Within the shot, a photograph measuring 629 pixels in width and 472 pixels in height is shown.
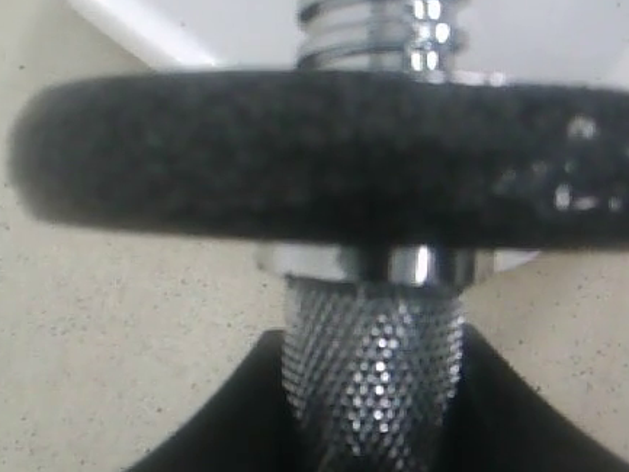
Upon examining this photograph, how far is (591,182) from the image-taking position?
6.1 centimetres

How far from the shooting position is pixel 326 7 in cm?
9.0

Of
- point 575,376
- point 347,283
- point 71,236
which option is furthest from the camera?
point 71,236

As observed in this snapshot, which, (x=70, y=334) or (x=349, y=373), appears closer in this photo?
(x=349, y=373)

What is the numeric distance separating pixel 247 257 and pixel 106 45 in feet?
0.31

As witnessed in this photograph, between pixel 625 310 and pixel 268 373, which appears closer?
pixel 268 373

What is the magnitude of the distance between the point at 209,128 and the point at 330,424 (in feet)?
0.14

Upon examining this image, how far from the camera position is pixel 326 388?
0.09m

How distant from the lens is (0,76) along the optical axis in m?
0.25

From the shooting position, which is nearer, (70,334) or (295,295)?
(295,295)

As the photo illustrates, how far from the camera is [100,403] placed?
0.663ft

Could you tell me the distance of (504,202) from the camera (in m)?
0.06

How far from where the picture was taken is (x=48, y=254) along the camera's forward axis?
222mm

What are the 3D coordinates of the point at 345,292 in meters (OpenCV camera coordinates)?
(0.004, 0.007, 0.087)

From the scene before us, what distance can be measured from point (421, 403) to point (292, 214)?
0.129 feet

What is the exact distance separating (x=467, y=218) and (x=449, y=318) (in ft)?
0.11

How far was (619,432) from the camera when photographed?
17.9 centimetres

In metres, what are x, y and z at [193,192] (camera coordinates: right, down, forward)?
(-0.010, -0.004, 0.063)

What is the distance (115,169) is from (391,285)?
0.117ft

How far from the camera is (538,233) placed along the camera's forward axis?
0.06 metres

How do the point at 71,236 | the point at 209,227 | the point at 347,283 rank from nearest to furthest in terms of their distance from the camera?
the point at 209,227 → the point at 347,283 → the point at 71,236

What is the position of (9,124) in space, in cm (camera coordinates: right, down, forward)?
(-9.9, -3.6, 24.1)
